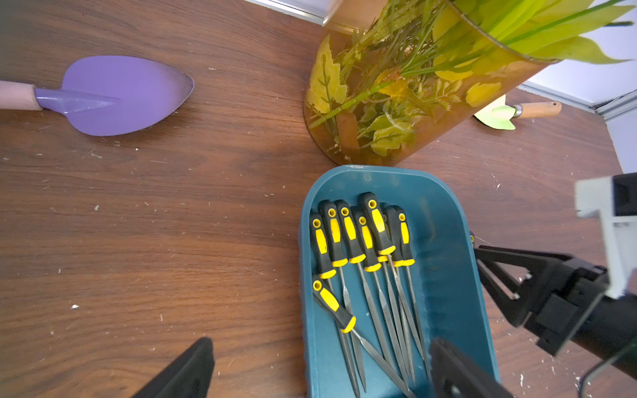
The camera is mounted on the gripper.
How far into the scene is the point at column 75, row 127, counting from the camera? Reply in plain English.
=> Roughly 18.6cm from the viewpoint.
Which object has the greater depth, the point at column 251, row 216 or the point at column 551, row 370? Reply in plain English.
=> The point at column 551, row 370 is the farther one.
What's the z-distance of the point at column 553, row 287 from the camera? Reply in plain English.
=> About 19.0cm from the camera.
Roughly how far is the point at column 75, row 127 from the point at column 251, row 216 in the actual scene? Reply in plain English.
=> About 15.8cm apart.
